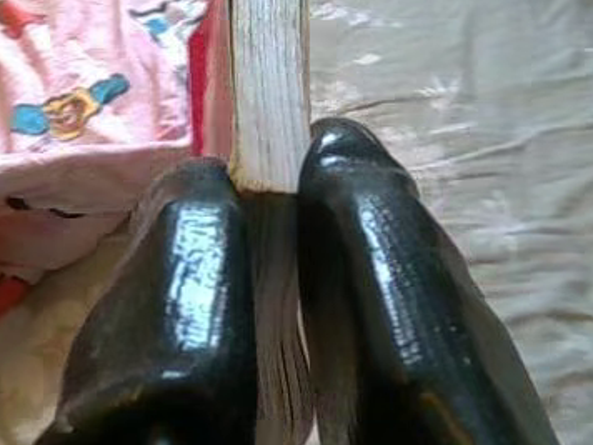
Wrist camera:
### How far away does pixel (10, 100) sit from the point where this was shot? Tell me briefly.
Approximately 24.9 inches.

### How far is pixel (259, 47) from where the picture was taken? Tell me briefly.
Close to 3.1 inches.

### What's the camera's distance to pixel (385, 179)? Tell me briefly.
About 2.9 inches from the camera.

